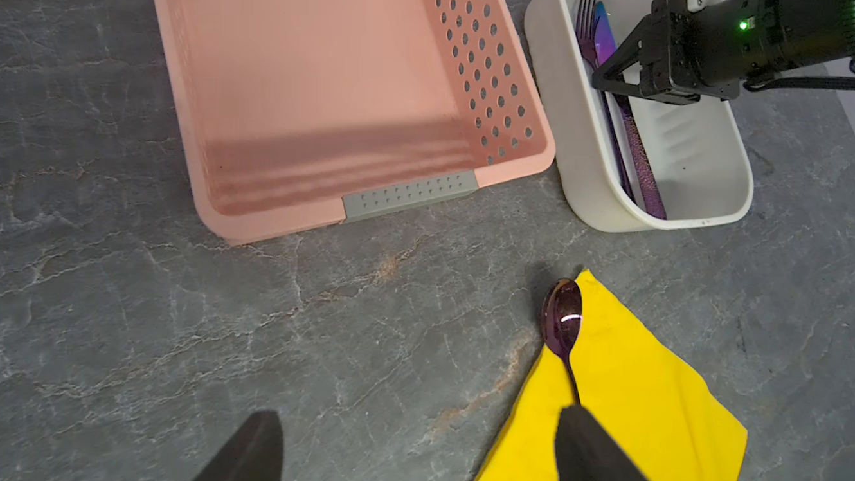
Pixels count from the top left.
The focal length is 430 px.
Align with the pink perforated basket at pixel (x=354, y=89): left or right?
left

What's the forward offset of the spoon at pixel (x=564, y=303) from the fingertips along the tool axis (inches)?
~7.3 in

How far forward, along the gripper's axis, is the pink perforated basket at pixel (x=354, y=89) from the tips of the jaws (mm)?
~268 mm

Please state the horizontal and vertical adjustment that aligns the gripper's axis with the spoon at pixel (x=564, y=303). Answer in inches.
right by 4.5 in, then down by 4.9 in

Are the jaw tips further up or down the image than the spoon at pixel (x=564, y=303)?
down

